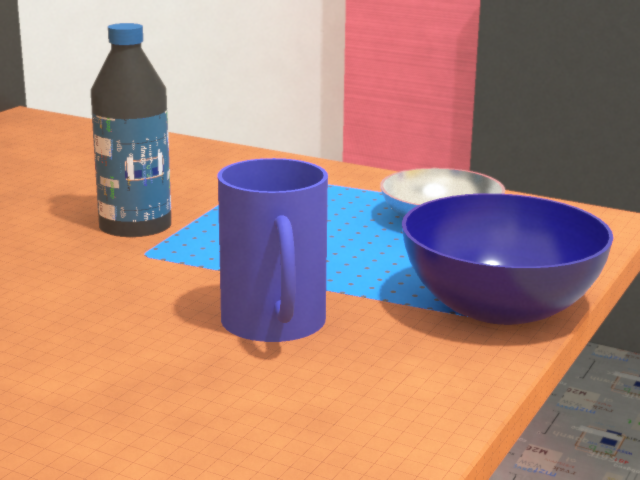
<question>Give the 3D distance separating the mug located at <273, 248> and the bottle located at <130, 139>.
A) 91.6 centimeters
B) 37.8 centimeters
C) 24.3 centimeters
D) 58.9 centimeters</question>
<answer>C</answer>
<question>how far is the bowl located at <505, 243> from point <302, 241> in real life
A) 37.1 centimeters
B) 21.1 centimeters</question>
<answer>B</answer>
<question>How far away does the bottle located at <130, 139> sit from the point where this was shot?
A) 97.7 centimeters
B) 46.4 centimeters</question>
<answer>A</answer>
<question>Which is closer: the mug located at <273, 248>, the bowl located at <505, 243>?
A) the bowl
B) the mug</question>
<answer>B</answer>
